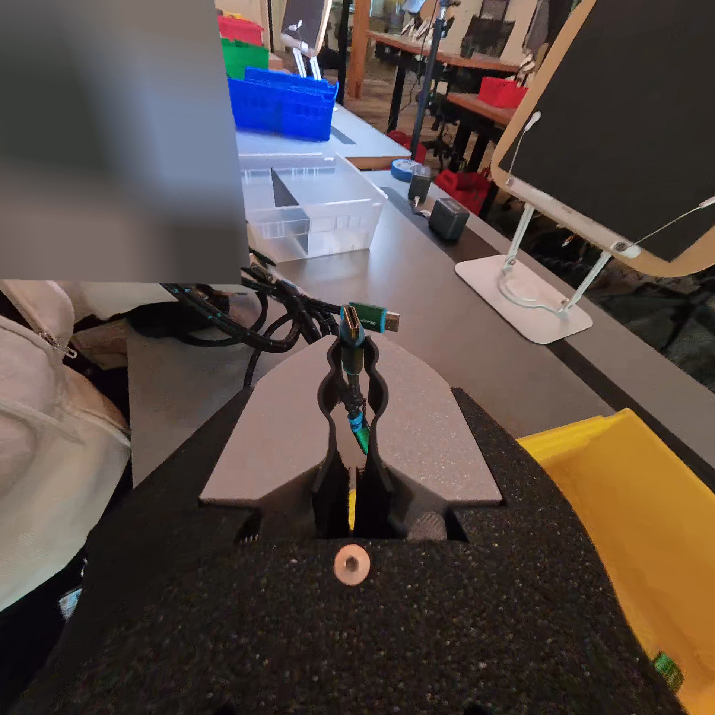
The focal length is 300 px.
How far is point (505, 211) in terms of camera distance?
246.4 centimetres

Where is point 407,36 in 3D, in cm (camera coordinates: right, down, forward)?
(41.6, -264.3, 247.2)

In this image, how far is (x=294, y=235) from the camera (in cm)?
49.2

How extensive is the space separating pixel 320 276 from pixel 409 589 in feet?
1.662

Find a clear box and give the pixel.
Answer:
(321,216)

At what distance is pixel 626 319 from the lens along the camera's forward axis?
1.755m

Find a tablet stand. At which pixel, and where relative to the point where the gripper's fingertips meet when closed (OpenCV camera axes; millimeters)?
[526, 298], offset (302, -97, 389)

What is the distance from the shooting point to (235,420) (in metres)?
0.082

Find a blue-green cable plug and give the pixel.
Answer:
(351, 329)

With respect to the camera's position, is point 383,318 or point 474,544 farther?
point 383,318

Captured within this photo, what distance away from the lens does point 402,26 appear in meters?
4.748

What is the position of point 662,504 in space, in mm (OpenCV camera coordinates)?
(261, 126, 257)

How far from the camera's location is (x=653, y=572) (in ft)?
0.872

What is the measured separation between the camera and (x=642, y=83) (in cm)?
34.9

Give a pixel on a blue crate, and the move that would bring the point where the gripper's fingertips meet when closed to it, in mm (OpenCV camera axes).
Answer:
[282,104], offset (-200, -670, 661)

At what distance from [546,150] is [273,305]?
0.458m

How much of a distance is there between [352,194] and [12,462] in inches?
24.21

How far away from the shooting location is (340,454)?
0.321 meters

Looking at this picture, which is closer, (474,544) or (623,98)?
(474,544)

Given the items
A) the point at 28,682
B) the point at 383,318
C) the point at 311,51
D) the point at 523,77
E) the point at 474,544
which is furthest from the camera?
the point at 523,77
